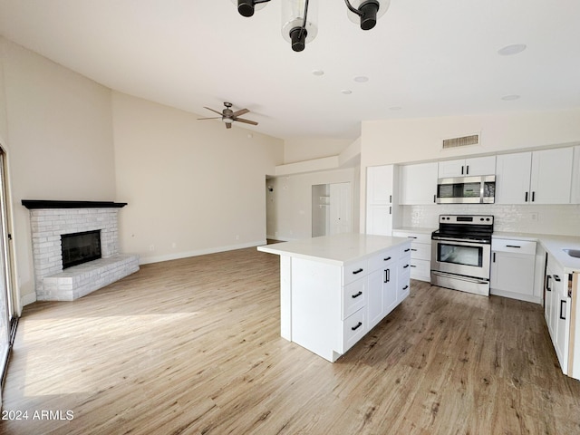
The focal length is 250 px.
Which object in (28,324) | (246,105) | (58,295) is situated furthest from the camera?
(246,105)

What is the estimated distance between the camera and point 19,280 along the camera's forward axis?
3246 millimetres

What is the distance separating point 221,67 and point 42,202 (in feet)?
10.5

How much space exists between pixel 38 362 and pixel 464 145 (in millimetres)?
5644

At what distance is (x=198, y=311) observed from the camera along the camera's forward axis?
3119mm

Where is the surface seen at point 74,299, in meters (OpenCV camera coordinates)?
(-3.07, 1.17, 3.53)

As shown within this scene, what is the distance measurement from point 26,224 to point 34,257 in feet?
1.60

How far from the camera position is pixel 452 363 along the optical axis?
210 cm

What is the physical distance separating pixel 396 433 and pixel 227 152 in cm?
678

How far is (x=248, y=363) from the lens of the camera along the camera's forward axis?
2.10 meters

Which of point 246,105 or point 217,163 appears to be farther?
point 217,163

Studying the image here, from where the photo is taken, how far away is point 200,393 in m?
1.77

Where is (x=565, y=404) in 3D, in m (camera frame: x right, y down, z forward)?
(1.85, 1.26, 1.67)

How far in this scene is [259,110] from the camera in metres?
4.95

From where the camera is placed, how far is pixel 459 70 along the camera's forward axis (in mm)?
2613

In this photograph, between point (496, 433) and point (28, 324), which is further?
point (28, 324)

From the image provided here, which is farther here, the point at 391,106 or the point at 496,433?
the point at 391,106

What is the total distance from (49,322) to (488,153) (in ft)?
20.3

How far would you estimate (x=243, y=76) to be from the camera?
11.4 ft

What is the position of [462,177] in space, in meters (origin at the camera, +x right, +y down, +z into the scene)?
(2.78, -0.65, 3.99)

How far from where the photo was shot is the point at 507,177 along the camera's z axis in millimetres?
3662

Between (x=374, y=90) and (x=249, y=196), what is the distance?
5.01m

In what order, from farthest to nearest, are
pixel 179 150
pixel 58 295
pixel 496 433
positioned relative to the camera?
1. pixel 179 150
2. pixel 58 295
3. pixel 496 433
